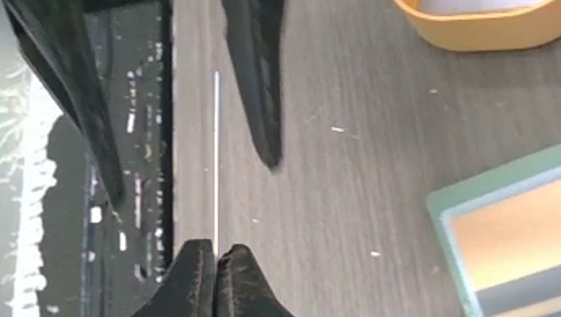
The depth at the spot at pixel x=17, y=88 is 56 cm.
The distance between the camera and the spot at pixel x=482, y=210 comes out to 33 cm.
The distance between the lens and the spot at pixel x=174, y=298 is 11 cm.
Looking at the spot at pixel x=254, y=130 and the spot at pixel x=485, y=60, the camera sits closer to the spot at pixel x=254, y=130.
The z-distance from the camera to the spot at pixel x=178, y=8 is 51 cm.
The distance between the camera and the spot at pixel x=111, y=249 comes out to 46 cm.
